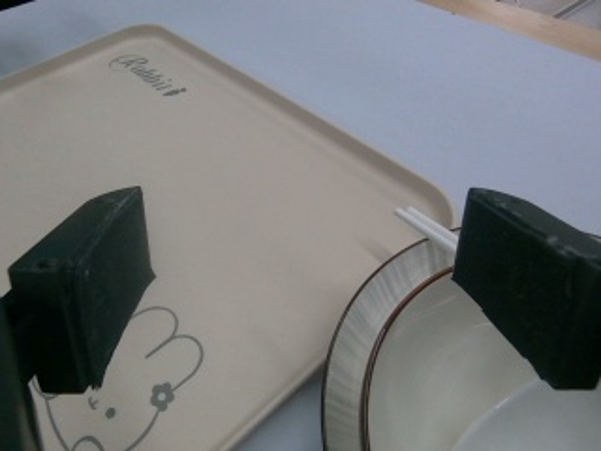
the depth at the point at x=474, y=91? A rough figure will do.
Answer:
Estimated at 13in.
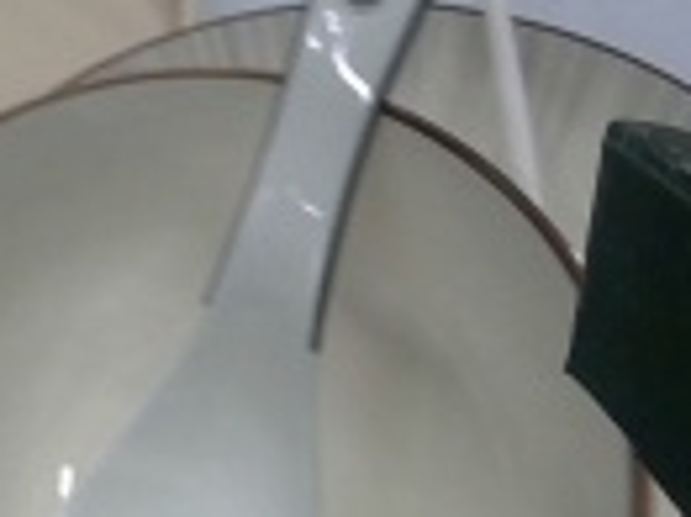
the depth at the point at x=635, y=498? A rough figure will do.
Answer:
Estimated at 5in.
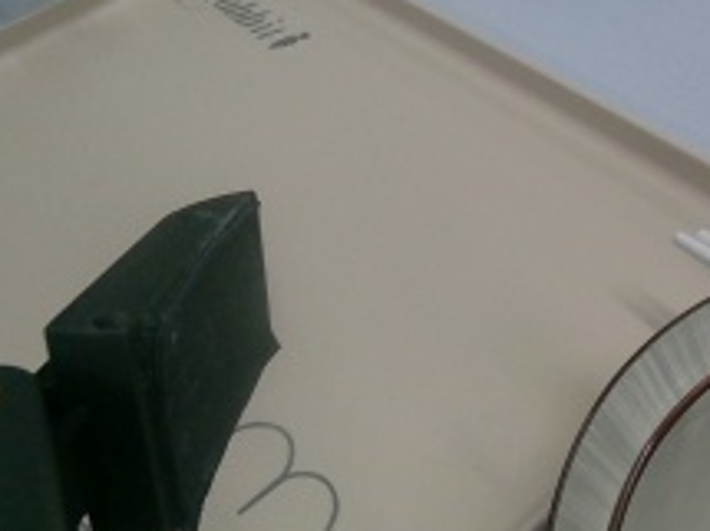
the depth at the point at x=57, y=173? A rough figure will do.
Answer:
Estimated at 13in.
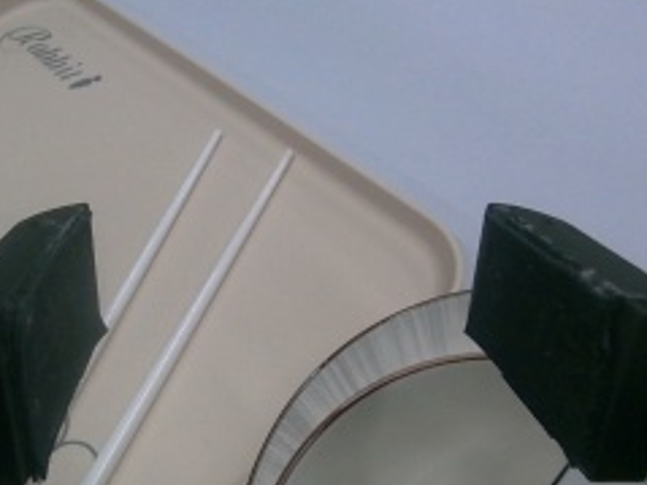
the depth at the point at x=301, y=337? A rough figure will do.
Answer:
Estimated at 9in.
